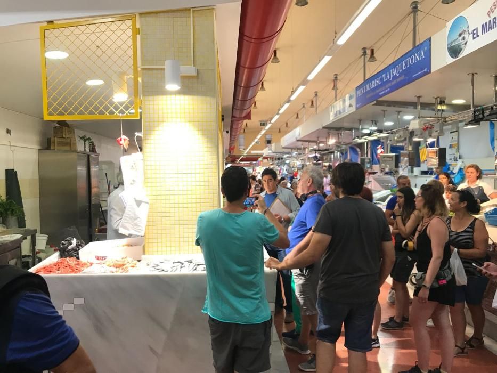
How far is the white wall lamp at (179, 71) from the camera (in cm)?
303.7
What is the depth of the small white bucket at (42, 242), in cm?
658.6
